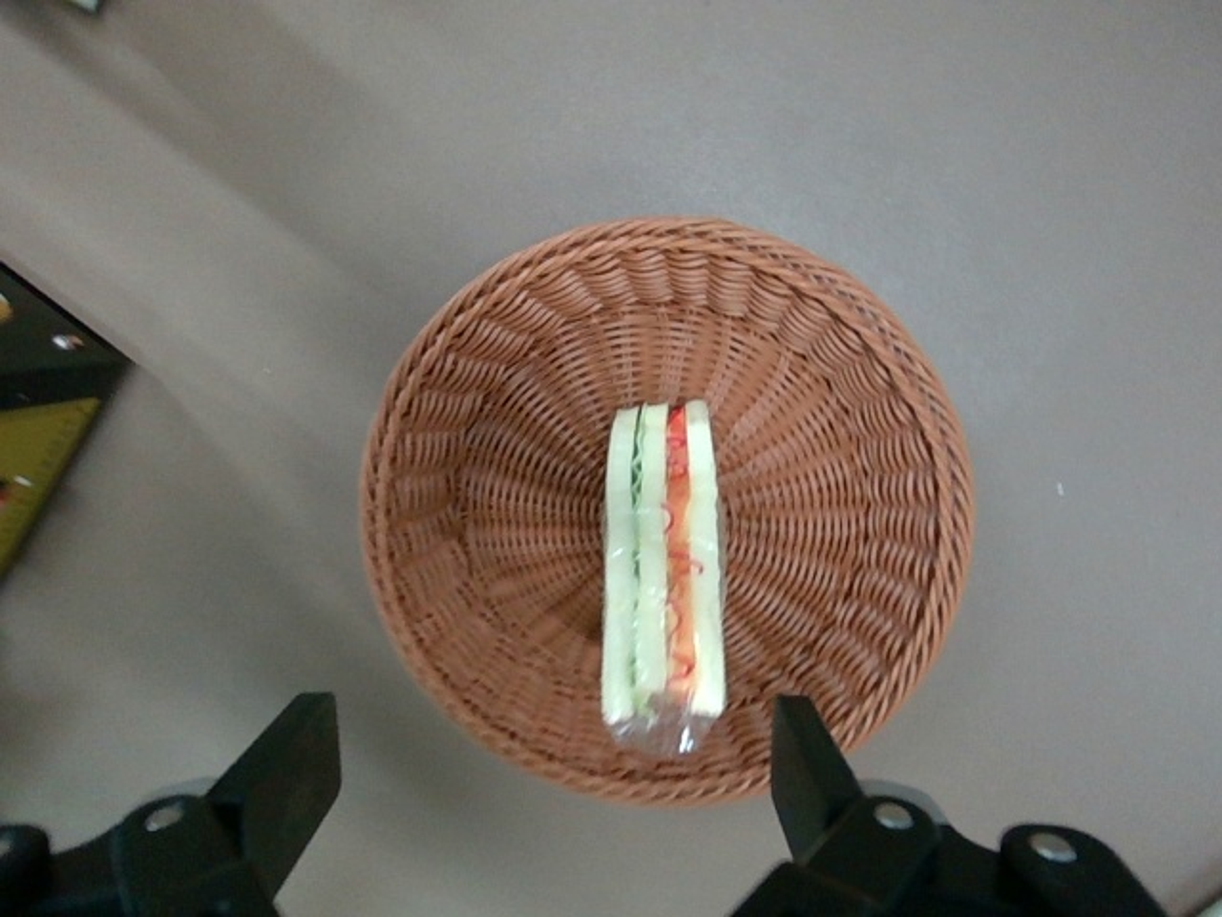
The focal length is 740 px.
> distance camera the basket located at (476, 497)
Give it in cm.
Roughly 40.7 centimeters from the viewpoint.
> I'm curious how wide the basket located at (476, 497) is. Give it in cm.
29.2 centimeters
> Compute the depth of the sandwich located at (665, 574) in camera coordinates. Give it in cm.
It's about 32.0 centimeters away.
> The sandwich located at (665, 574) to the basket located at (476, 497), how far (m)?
Roughly 0.134 meters.
